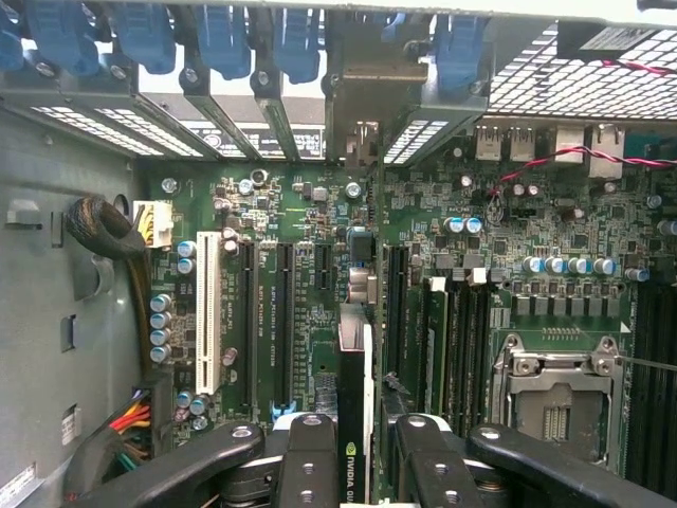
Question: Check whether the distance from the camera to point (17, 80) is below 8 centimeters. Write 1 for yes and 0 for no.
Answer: 0

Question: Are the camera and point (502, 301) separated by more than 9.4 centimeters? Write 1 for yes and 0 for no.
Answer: 1

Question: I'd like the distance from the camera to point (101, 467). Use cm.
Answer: The depth is 17.0 centimeters.

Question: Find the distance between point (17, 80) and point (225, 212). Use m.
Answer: Around 0.118 meters, point to point.

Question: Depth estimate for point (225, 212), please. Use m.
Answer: It's about 0.227 meters away.

